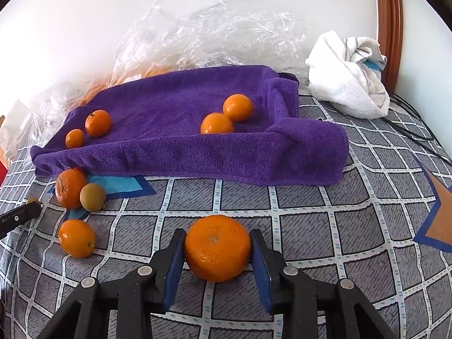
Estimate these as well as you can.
**Question:** Is the gripper opening of 1.7 centimetres too narrow to fit around the large orange at (217, 242)?
a. Yes b. No
**Answer:** a

**Question:** In the picture, would the white cloth at (341, 79) be moved right or left to get to the purple towel at (158, 113)?
a. right b. left
**Answer:** b

**Question:** which way does the large orange at (217, 242) need to move to get to the white cloth at (341, 79)? left or right?
a. left b. right
**Answer:** b

**Question:** In the image, to move the purple towel at (158, 113) to the large orange at (217, 242), is the direction down or up?
a. down b. up
**Answer:** a

**Question:** If the large orange at (217, 242) is the reference, is the purple towel at (158, 113) closer to the camera or farther away?
a. closer b. farther
**Answer:** b

**Question:** If the robot picked up the white cloth at (341, 79) and carried it over to the large orange at (217, 242), would it move up or down in the image?
a. down b. up
**Answer:** a

